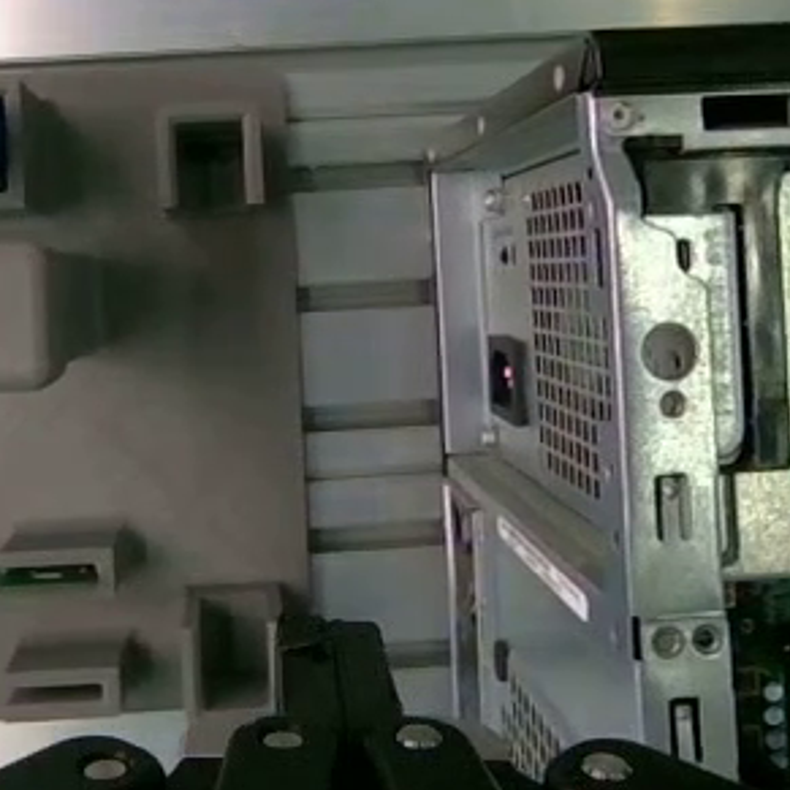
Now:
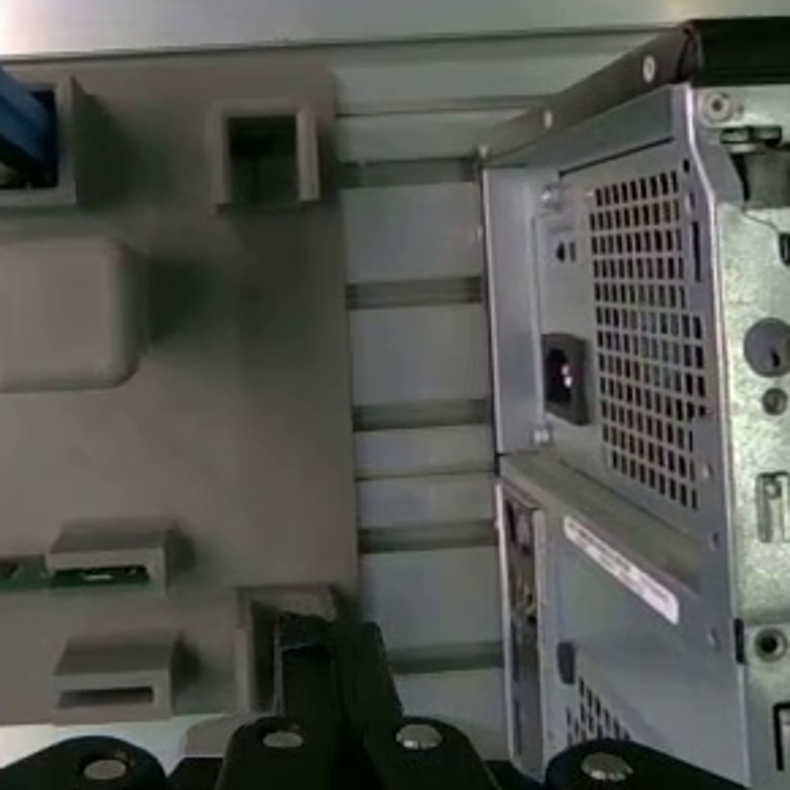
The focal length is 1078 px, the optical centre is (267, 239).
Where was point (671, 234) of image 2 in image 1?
[588, 240]
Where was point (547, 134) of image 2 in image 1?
[482, 139]
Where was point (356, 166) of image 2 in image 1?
[308, 171]
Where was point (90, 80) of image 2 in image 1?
[42, 85]
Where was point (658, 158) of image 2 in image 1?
[578, 165]
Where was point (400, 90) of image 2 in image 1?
[351, 95]
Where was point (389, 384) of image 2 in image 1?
[341, 385]
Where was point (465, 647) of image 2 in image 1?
[415, 645]
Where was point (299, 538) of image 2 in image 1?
[250, 538]
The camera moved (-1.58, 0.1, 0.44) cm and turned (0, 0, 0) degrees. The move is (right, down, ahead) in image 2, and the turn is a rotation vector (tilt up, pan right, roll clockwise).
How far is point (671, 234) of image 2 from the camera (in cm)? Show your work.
In image 1: (588, 240)
Lens distortion: small
Without the rotation = (588, 240) rotated by (0, 0, 0) degrees = (588, 240)
Disparity in x = 588 - 671 = -83 px
Pixels from centre = 588 - 267 = 321 px
Depth = (focal length × move right - pixels from centre × move ahead) / disparity = (1078 × (-1.58) - 321 × 0.44) / (-83) = (-1703.24 - 141.24) / (-83) = -1844.48 / (-83) = 22.2 cm
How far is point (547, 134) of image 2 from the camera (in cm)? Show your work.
In image 1: (482, 139)
Lens distortion: small
Without the rotation = (482, 139) rotated by (0, 0, 0) degrees = (482, 139)
Disparity in x = 482 - 547 = -65 px
Pixels from centre = 482 - 267 = 215 px
Depth = (focal length × move right - pixels from centre × move ahead) / disparity = (1078 × (-1.58) - 215 × 0.44) / (-65) = (-1703.24 - 94.6) / (-65) = -1797.84 / (-65) = 27.7 cm
